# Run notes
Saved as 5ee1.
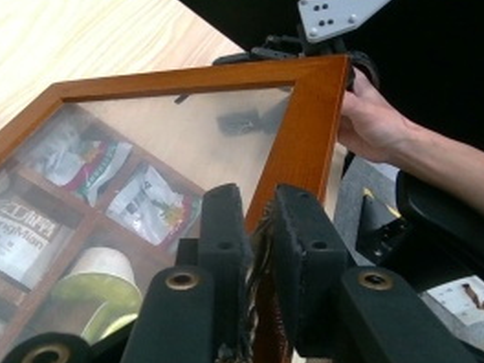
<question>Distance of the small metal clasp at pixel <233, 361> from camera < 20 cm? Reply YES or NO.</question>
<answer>YES</answer>
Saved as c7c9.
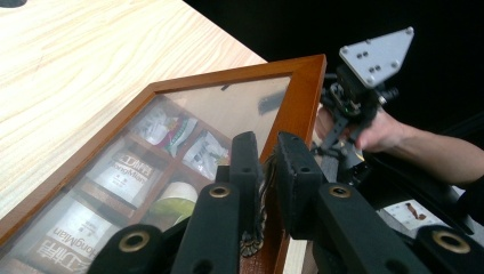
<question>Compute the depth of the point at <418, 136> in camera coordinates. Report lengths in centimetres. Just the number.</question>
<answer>36.8</answer>
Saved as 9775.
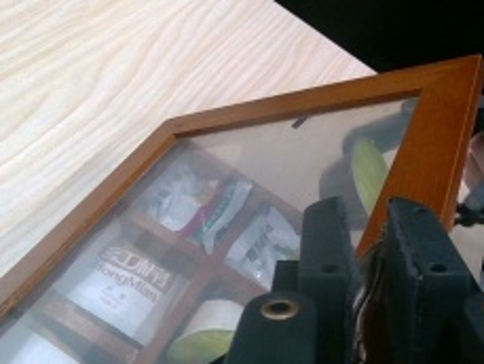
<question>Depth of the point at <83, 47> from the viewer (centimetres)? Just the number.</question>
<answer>40.0</answer>
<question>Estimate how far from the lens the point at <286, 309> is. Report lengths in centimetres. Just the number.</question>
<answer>7.3</answer>
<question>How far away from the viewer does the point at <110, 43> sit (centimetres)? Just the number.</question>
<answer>41.3</answer>
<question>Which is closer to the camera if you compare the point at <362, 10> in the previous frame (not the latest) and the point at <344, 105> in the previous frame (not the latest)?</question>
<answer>point at <344, 105> in the previous frame (not the latest)</answer>
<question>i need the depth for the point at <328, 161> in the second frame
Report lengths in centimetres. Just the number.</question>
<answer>148.4</answer>
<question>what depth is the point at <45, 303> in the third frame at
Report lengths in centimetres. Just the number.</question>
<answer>23.1</answer>
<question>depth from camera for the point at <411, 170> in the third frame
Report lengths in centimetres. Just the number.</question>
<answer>15.8</answer>
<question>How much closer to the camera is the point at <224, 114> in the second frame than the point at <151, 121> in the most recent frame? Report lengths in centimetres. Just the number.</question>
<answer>16.9</answer>
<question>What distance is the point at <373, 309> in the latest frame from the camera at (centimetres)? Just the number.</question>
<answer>10.4</answer>
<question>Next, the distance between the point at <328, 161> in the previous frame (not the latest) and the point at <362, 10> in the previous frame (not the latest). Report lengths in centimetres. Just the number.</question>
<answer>93.8</answer>
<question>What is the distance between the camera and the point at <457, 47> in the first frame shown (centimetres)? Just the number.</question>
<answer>85.6</answer>
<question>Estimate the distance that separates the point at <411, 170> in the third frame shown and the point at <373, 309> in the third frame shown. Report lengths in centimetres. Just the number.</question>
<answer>7.1</answer>
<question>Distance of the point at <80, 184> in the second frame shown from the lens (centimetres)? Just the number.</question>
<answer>20.5</answer>
